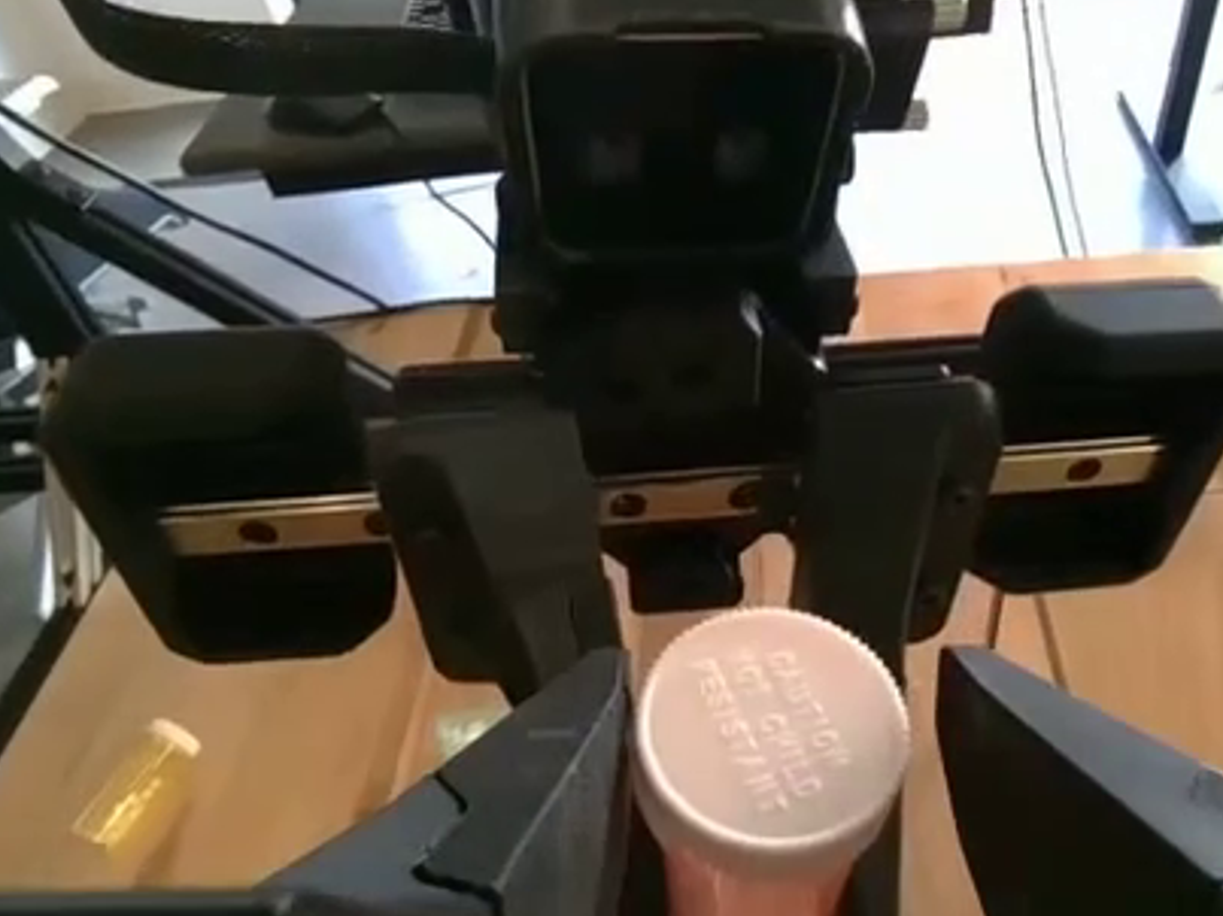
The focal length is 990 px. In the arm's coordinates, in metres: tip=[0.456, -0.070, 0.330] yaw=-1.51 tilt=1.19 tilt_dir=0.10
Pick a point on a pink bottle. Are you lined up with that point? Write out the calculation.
Pink bottle: at (772, 729)
Spot straight below the gripper: (805, 682)
Error right in the image: about -0.004 m
Error up in the image: about -0.014 m
Image right, in the arm's axes = (cos(yaw), sin(yaw)) = (cos(-1.51), sin(-1.51)) = (0.061, -0.998)
Image up, in the arm's axes = (-sin(yaw), cos(yaw)) = (0.998, 0.061)
Move = error right * image right + error up * image up = -0.004 * (0.061, -0.998) + (-0.014) * (0.998, 0.061) = (-0.014, 0.003) m
Goal = tip + move = (0.456, -0.070) + (-0.014, 0.003) = (0.442, -0.067) m
Distance to move = sqrt((-0.014)^2 + 0.003^2) = 0.014 m
Lined up (within 0.02 m)? 0.014 < 0.02, so yes
